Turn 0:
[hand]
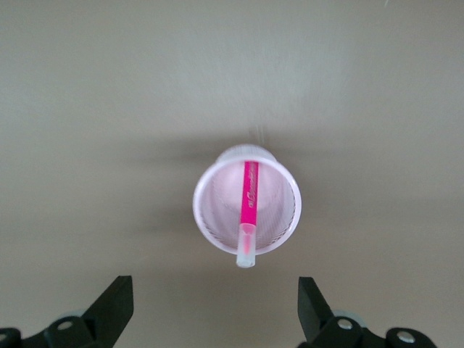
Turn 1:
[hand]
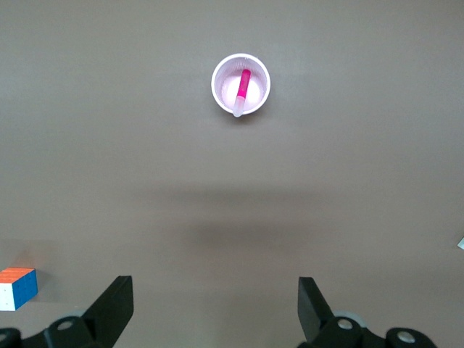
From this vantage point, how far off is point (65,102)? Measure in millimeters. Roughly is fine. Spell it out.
five hundred thirty-four millimetres
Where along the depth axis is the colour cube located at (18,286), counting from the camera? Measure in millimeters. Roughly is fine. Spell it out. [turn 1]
five hundred sixty-three millimetres
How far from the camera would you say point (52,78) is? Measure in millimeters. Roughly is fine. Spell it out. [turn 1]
five hundred twenty-six millimetres
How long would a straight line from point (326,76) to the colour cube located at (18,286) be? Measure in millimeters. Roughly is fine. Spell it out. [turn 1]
seven hundred twenty-eight millimetres
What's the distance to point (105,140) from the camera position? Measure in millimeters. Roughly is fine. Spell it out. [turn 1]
five hundred forty-four millimetres
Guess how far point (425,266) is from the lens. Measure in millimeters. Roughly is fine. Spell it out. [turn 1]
five hundred sixty-six millimetres
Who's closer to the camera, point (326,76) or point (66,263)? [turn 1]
point (326,76)
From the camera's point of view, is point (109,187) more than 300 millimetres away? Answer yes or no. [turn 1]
yes
